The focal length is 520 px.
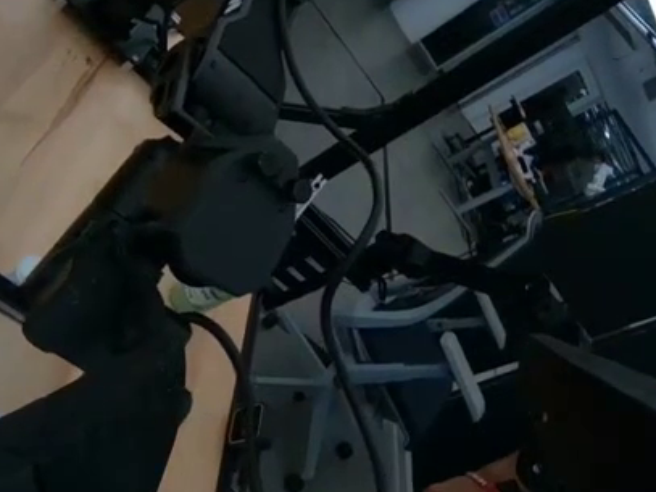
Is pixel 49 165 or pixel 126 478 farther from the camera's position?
pixel 49 165

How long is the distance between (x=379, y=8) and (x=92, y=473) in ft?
20.66

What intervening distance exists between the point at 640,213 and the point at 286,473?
6.568 ft

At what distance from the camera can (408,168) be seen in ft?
15.53

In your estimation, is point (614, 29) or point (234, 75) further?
point (614, 29)

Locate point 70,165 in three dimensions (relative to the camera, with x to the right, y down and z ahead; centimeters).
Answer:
(-28.7, -8.9, 57.3)

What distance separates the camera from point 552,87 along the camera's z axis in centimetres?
528.8

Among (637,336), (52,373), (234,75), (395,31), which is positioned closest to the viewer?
(234,75)

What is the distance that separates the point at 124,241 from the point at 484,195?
5453 millimetres

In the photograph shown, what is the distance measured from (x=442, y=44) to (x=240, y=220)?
6.23m

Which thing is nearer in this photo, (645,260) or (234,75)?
(234,75)

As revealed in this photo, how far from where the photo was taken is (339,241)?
1.02 m

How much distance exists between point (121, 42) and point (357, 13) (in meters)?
4.96

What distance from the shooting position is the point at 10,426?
0.06 meters

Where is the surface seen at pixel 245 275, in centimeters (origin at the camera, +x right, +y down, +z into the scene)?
(-4.0, 1.4, 25.3)

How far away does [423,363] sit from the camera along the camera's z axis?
159.6 centimetres

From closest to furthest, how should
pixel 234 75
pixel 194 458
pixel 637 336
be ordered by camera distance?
pixel 234 75 < pixel 194 458 < pixel 637 336

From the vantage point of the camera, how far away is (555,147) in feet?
16.55

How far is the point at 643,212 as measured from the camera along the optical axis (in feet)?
8.18

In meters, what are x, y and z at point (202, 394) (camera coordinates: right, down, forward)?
(-0.145, 0.171, 0.590)

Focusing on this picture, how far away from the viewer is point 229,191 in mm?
244

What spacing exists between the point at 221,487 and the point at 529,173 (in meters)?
5.08

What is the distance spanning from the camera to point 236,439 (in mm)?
578
